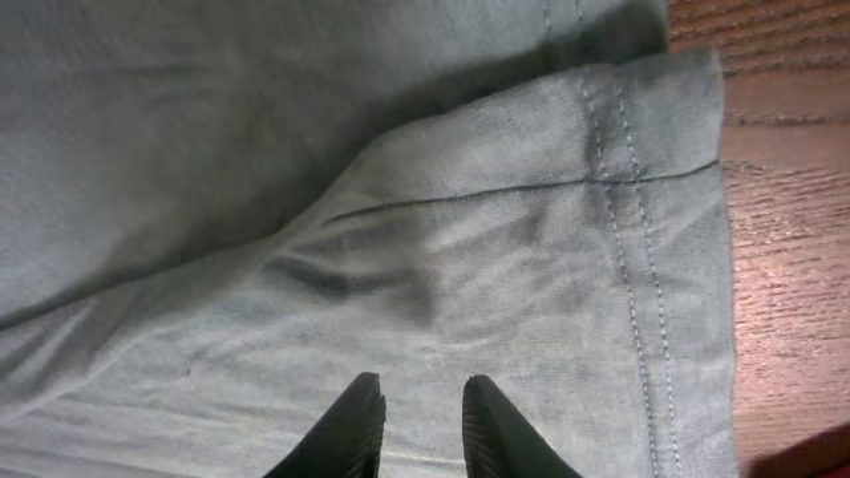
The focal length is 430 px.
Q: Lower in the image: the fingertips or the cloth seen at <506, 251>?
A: the fingertips
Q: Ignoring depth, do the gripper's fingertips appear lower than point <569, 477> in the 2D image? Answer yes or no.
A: no
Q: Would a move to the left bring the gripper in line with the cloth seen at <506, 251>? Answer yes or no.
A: no
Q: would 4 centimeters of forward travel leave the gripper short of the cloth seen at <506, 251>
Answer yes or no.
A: no
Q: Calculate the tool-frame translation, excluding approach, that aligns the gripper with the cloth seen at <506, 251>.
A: right by 2.1 centimeters, up by 2.4 centimeters
